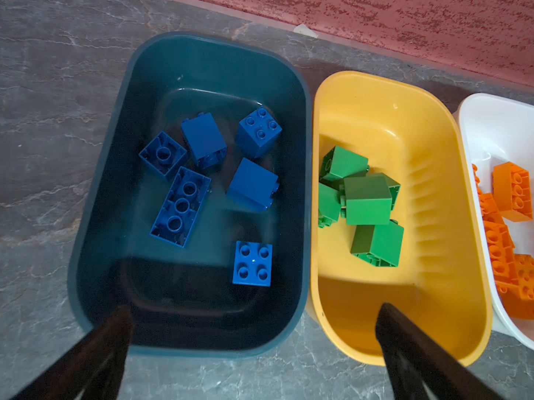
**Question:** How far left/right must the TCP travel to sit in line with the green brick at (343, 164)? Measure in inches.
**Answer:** right 3.8 in

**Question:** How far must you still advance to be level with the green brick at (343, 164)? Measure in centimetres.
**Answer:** roughly 17.5 cm

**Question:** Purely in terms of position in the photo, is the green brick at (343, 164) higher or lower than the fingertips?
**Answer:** higher

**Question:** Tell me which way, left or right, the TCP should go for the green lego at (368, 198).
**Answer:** right

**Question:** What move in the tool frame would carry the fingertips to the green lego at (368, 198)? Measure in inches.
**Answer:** right 4.2 in, down 1.2 in, forward 5.2 in

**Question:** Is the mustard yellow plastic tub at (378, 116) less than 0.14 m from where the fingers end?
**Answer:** no

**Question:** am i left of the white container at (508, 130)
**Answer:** yes

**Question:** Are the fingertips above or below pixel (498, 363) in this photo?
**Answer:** above

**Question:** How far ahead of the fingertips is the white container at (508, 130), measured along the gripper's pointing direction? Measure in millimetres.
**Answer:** roughly 251 mm

